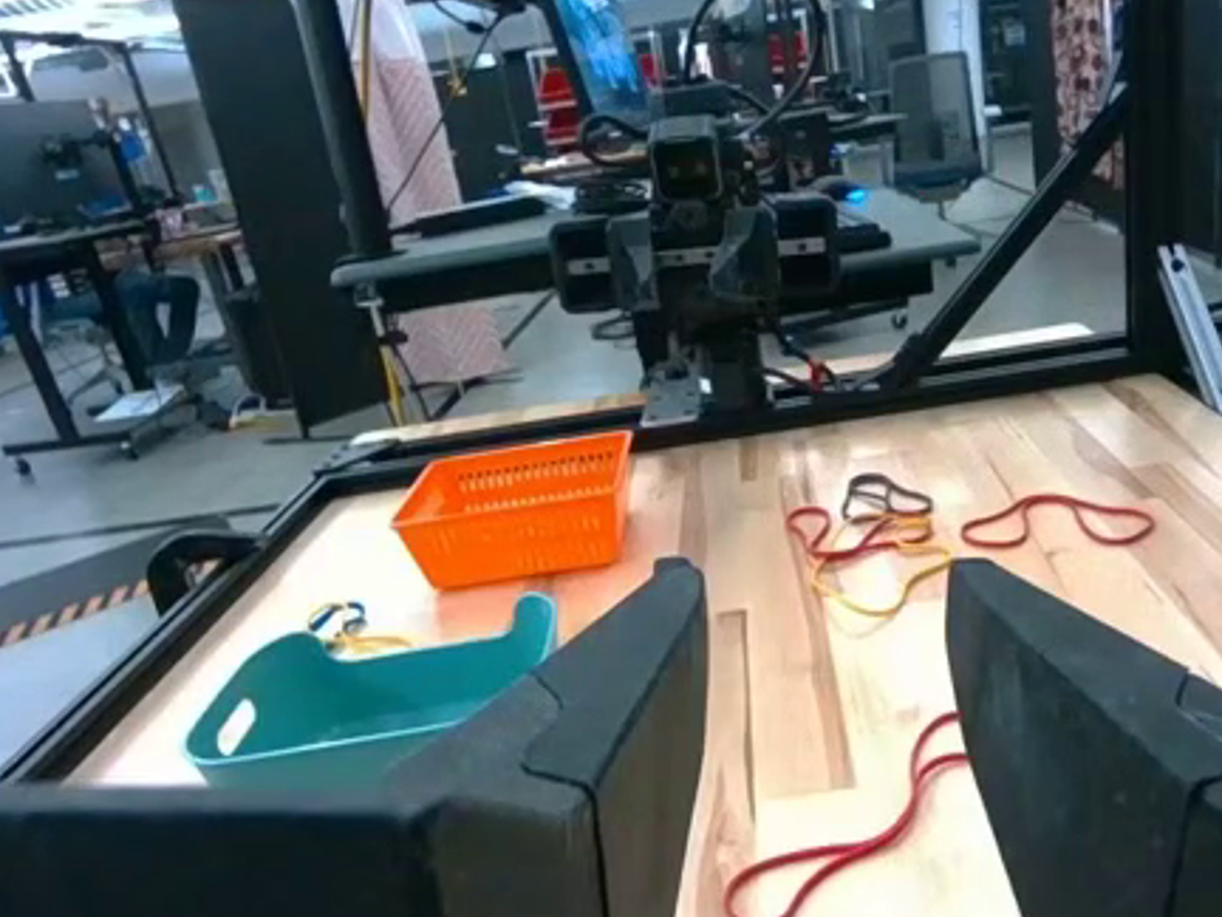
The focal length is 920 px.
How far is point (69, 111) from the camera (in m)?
3.627
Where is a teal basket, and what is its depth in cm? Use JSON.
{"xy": [326, 714], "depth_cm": 46.3}
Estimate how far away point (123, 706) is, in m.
0.519
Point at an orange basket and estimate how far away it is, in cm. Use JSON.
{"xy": [516, 510], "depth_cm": 57.5}
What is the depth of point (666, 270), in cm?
60.7
